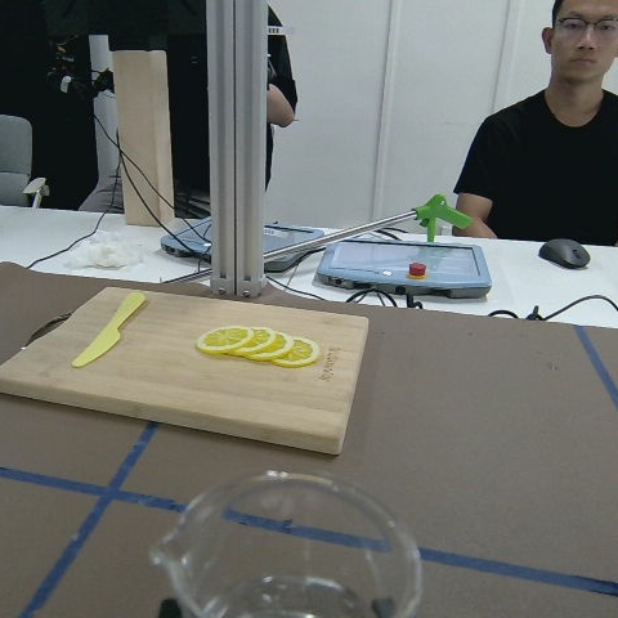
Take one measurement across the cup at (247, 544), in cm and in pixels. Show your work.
Real size ≈ 16.7 cm
Edge pixels: (157, 544), (415, 544)
Size in pixels = 415 - 157 = 258 px
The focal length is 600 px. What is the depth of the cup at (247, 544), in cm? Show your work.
Distance from the camera = focal length × real size / size in pixels = 600 × 16.7 / 258 = 38.8 cm
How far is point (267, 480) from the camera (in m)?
0.443
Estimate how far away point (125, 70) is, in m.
1.320
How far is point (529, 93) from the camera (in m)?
2.260
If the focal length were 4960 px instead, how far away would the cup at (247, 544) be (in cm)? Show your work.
Distance from the camera = focal length × real size / size in pixels = 4960 × 16.7 / 258 = 321.1 cm
